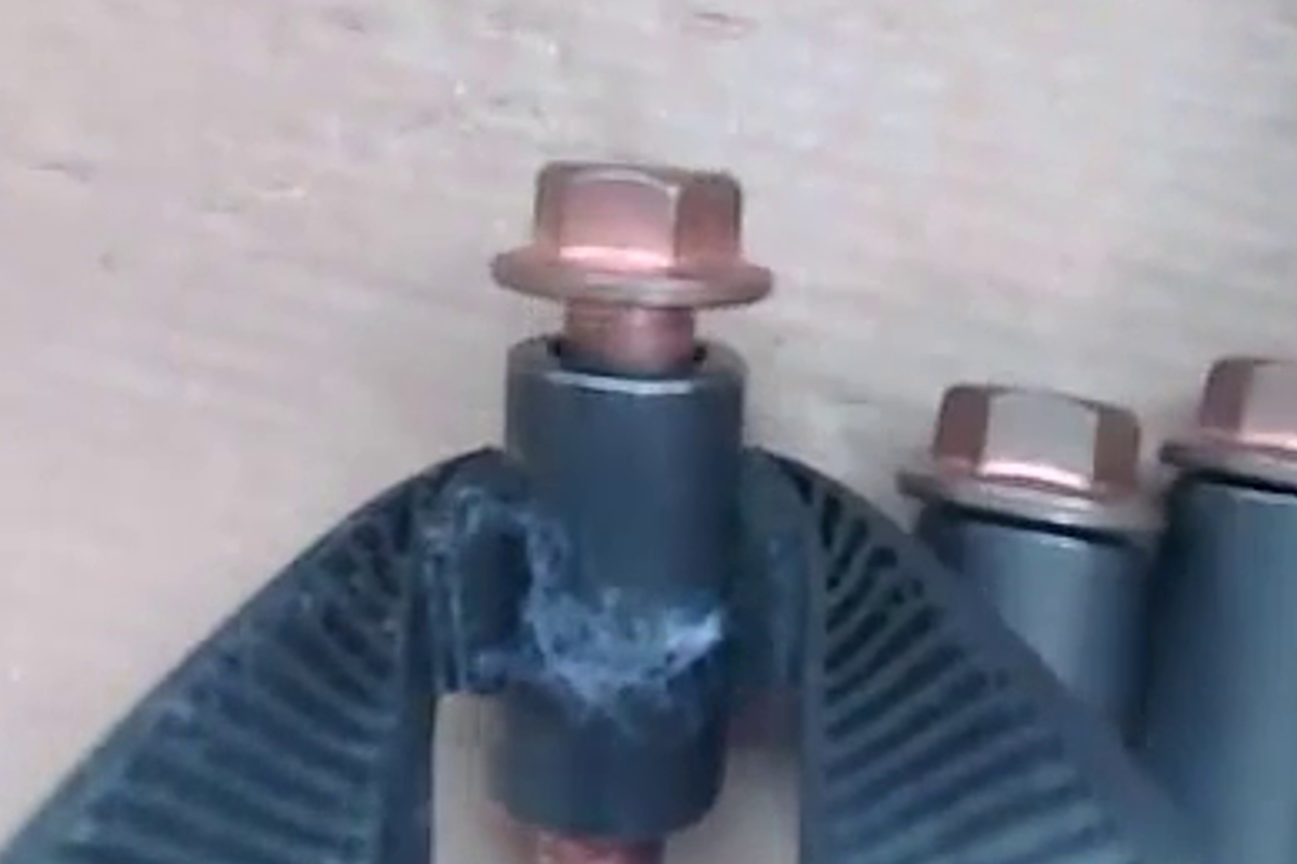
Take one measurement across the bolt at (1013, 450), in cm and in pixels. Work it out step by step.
True size: about 1.7 cm
Opposite edges: (933, 436), (1136, 474)
Apparent size = sqrt((1136 - 933)^2 + (474 - 436)^2) = 207 px
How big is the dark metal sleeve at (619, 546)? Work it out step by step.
True size: about 3.4 cm
Opposite edges: (610, 839), (625, 379)
Apparent size = sqrt((625 - 610)^2 + (839 - 379)^2) = 460 px
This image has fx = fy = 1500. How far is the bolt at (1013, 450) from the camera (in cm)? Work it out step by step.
Depth = focal length * true size / apparent size = 1500 * 1.7 / 207 = 12.3 cm
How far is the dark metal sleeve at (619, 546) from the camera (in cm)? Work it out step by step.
Depth = focal length * true size / apparent size = 1500 * 3.4 / 460 = 11.1 cm
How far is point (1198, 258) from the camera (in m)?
0.145
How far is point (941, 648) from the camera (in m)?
0.100
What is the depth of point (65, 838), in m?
0.083
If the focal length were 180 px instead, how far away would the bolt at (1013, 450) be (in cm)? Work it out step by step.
Depth = focal length * true size / apparent size = 180 * 1.7 / 207 = 1.5 cm
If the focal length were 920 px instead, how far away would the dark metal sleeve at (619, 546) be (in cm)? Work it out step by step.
Depth = focal length * true size / apparent size = 920 * 3.4 / 460 = 6.8 cm
